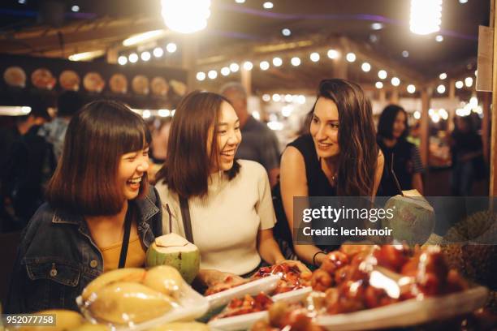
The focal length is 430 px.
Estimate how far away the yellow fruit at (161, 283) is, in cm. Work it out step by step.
Endpoints: (146, 271), (182, 286)
Physical span ≈ 11.7 cm
Span in the image = √((182 − 146)² + (286 − 271)²) = 39 px
Distance from the camera = focal length × physical span / span in the image = 430 × 11.7 / 39 = 129.0 cm
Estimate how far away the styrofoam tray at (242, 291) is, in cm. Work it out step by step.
Endpoints: (208, 302), (280, 281)
Physical span ≈ 24.4 cm
Span in the image = √((280 − 208)² + (302 − 281)²) = 75 px
Distance from the camera = focal length × physical span / span in the image = 430 × 24.4 / 75 = 139.9 cm
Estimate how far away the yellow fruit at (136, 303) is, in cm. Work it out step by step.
Endpoints: (87, 305), (174, 305)
Physical span ≈ 24.0 cm
Span in the image = 174 − 87 = 87 px
Distance from the camera = focal length × physical span / span in the image = 430 × 24.0 / 87 = 118.6 cm
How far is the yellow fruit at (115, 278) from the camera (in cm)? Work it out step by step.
Endpoints: (82, 291), (146, 270)
Physical span ≈ 19.9 cm
Span in the image = √((146 − 82)² + (291 − 270)²) = 67 px
Distance from the camera = focal length × physical span / span in the image = 430 × 19.9 / 67 = 127.7 cm
